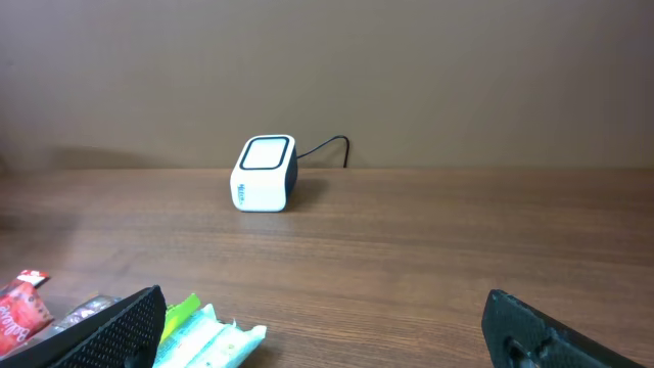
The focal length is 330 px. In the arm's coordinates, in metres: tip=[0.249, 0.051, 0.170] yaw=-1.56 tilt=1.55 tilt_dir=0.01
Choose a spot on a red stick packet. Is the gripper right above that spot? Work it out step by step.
Red stick packet: at (26, 317)
Spot straight below the gripper: below the picture
Error right in the picture ≈ -0.312 m
Error up in the picture ≈ 0.164 m
Picture right, in the arm's axes = (cos(yaw), sin(yaw)) = (cos(-1.56), sin(-1.56)) = (0.011, -1.000)
Picture up, in the arm's axes = (-sin(yaw), cos(yaw)) = (1.000, 0.011)
Move = error right · picture right + error up · picture up = -0.312 · (0.011, -1.000) + 0.164 · (1.000, 0.011) = (0.161, 0.314) m
Target = tip + move = (0.249, 0.051) + (0.161, 0.314) = (0.410, 0.365) m
Length of the move = √(0.161² + 0.314²) = 0.353 m
Lined up (within 0.02 m)? 0.353 ≥ 0.02, so no
